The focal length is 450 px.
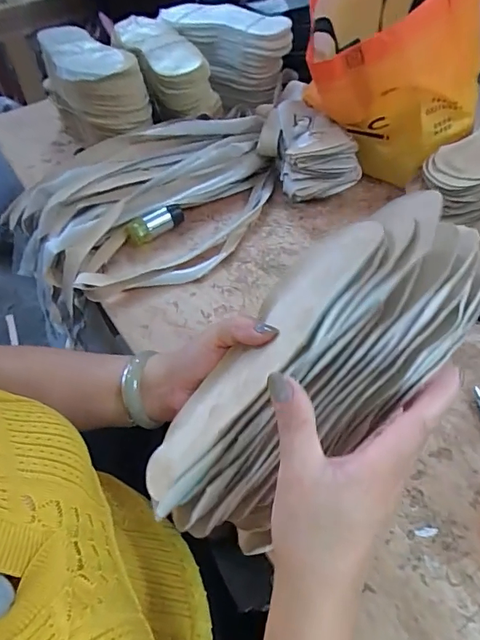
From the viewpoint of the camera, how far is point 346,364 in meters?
0.295

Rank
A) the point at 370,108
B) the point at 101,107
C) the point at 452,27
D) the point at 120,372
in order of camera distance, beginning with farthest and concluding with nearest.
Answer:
the point at 101,107
the point at 370,108
the point at 452,27
the point at 120,372

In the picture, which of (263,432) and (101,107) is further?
(101,107)

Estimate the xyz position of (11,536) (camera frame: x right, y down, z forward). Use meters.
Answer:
(-0.124, 0.117, 0.245)

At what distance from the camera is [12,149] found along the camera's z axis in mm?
817

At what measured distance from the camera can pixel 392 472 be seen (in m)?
0.242

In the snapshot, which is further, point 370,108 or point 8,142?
point 8,142

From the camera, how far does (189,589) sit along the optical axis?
385mm

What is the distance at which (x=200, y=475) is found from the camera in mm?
293

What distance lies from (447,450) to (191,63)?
0.629m

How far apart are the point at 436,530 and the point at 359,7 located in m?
0.874

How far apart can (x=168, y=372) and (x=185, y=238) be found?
30.1cm

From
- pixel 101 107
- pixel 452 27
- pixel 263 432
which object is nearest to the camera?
pixel 263 432

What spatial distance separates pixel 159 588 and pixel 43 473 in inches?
5.68

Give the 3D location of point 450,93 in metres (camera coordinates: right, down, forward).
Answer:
(0.259, -0.279, 0.557)

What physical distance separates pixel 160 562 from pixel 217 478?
13.7 cm

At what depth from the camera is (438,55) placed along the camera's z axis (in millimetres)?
492

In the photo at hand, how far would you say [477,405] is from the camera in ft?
1.482

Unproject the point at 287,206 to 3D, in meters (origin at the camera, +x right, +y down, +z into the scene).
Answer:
(0.070, -0.169, 0.674)

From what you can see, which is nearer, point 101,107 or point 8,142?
point 101,107

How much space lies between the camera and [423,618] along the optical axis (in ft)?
1.138

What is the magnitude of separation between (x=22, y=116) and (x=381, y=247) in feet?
2.788

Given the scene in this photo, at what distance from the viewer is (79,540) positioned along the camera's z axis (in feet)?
0.901
